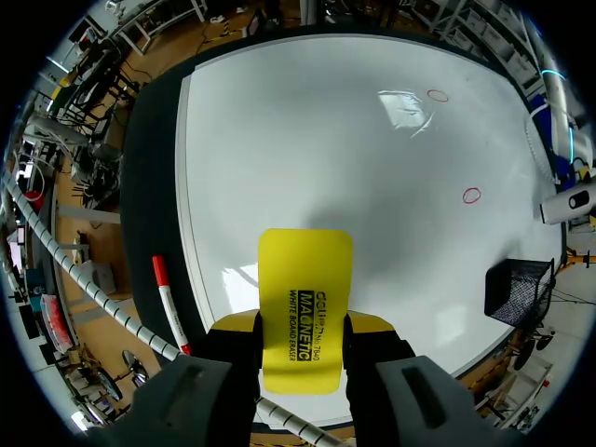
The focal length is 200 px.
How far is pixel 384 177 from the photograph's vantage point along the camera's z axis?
188mm

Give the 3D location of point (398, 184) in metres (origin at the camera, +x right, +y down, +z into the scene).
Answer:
(0.100, -0.046, 0.187)

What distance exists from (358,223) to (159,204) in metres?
0.237

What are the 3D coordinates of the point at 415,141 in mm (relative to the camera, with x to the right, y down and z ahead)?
(134, -104, 189)

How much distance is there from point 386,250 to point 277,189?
125 millimetres

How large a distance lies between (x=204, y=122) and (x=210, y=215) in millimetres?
124

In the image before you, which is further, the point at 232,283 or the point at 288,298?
the point at 232,283

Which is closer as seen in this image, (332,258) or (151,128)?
(332,258)

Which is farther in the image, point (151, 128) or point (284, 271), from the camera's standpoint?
point (151, 128)

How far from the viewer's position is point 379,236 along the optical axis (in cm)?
18.5

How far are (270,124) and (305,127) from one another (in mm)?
40

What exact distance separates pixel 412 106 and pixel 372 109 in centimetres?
6.3

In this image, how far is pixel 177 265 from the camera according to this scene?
194 mm

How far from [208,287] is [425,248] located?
23.8 centimetres

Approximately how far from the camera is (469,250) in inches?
7.05

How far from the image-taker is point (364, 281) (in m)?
0.183

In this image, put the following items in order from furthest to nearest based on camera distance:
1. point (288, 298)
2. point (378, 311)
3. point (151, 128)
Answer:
point (151, 128) → point (378, 311) → point (288, 298)

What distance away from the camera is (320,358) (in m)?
0.089

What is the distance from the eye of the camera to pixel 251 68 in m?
0.204

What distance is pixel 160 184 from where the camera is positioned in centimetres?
20.1

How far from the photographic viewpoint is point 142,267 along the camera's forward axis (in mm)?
198

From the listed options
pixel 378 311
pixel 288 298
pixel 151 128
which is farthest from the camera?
pixel 151 128

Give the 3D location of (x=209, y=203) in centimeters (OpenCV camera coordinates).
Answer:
(-10.0, -2.6, 19.3)
